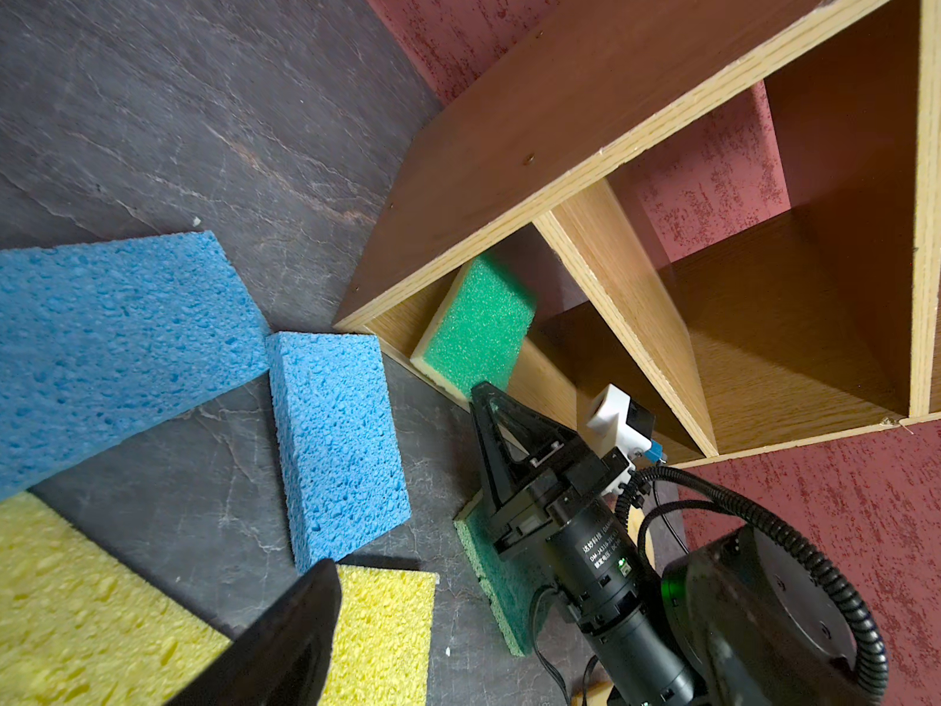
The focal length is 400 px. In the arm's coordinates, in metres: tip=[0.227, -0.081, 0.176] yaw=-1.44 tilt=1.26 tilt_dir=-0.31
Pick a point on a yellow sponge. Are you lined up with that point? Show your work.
Yellow sponge: at (65, 630)
Spot straight below the gripper: (204, 607)
Gap right in the picture ≈ -0.045 m
Gap up in the picture ≈ -0.008 m
Picture right, in the arm's axes = (cos(yaw), sin(yaw)) = (cos(-1.44), sin(-1.44)) = (0.130, -0.991)
Picture up, in the arm's axes = (-sin(yaw), cos(yaw)) = (0.991, 0.130)
Move = gap right × picture right + gap up × picture up = -0.045 × (0.130, -0.991) + (-0.008) × (0.991, 0.130) = (-0.014, 0.044) m
New position = tip + move = (0.227, -0.081) + (-0.014, 0.044) = (0.213, -0.037) m
Length of the move = √((-0.014)² + 0.044²) = 0.046 m
Lined up (within 0.02 m)? 0.046 ≥ 0.02, so no
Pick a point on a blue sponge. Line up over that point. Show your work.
Blue sponge: at (339, 454)
Spot straight below the gripper: (204, 607)
Gap right in the picture ≈ 0.038 m
Gap up in the picture ≈ 0.073 m
Picture right, in the arm's axes = (cos(yaw), sin(yaw)) = (cos(-1.44), sin(-1.44)) = (0.130, -0.991)
Picture up, in the arm's axes = (-sin(yaw), cos(yaw)) = (0.991, 0.130)
Move = gap right × picture right + gap up × picture up = 0.038 × (0.130, -0.991) + 0.073 × (0.991, 0.130) = (0.077, -0.028) m
New position = tip + move = (0.227, -0.081) + (0.077, -0.028) = (0.304, -0.109) m
Length of the move = √(0.077² + (-0.028)²) = 0.082 m
Lined up before the move (within 0.02 m)? 0.082 ≥ 0.02, so no
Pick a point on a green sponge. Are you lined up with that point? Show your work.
Green sponge: at (469, 346)
Spot straight below the gripper: (204, 607)
Gap right in the picture ≈ 0.095 m
Gap up in the picture ≈ 0.156 m
Picture right, in the arm's axes = (cos(yaw), sin(yaw)) = (cos(-1.44), sin(-1.44)) = (0.130, -0.991)
Picture up, in the arm's axes = (-sin(yaw), cos(yaw)) = (0.991, 0.130)
Move = gap right × picture right + gap up × picture up = 0.095 × (0.130, -0.991) + 0.156 × (0.991, 0.130) = (0.167, -0.074) m
New position = tip + move = (0.227, -0.081) + (0.167, -0.074) = (0.394, -0.155) m
Length of the move = √(0.167² + (-0.074)²) = 0.183 m
Lined up (within 0.02 m)? 0.183 ≥ 0.02, so no
